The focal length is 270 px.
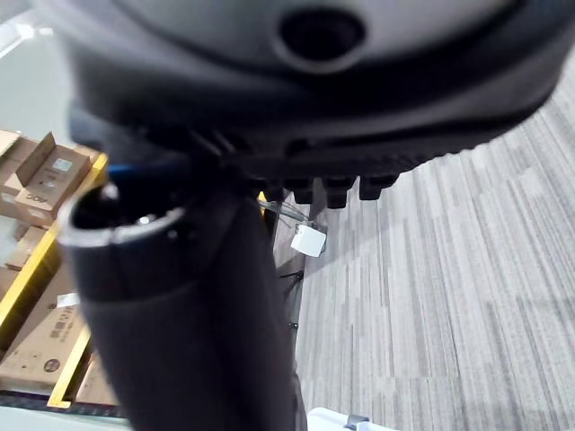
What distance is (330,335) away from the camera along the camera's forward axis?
3.986 ft

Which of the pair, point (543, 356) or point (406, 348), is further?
point (406, 348)

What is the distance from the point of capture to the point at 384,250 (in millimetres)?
1073

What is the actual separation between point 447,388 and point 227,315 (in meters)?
0.897

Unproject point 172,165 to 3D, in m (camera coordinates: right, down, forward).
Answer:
(-0.025, -0.012, 0.058)

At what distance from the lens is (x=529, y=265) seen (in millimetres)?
640

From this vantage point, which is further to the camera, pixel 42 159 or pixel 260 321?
pixel 42 159

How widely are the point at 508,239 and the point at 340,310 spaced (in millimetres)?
704

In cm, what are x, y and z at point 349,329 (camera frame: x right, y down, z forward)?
(23.3, 44.3, 111.7)

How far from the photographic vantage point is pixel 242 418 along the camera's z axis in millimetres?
64

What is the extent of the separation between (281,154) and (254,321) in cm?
4.0

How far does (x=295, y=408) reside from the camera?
85 millimetres

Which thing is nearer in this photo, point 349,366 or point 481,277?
point 481,277

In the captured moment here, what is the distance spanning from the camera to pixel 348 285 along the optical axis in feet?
3.934

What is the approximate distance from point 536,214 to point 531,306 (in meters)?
0.221

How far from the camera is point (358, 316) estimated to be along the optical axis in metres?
1.089

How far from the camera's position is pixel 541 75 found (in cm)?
5.3

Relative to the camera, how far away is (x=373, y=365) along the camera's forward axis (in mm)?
965

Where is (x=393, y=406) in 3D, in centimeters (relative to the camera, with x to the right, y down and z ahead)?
(31.6, 57.7, 85.5)

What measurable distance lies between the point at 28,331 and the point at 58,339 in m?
0.113

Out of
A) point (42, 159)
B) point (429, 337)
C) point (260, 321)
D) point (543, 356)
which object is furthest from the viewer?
point (42, 159)

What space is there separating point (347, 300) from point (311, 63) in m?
1.211

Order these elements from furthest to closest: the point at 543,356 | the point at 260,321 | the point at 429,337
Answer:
1. the point at 429,337
2. the point at 543,356
3. the point at 260,321
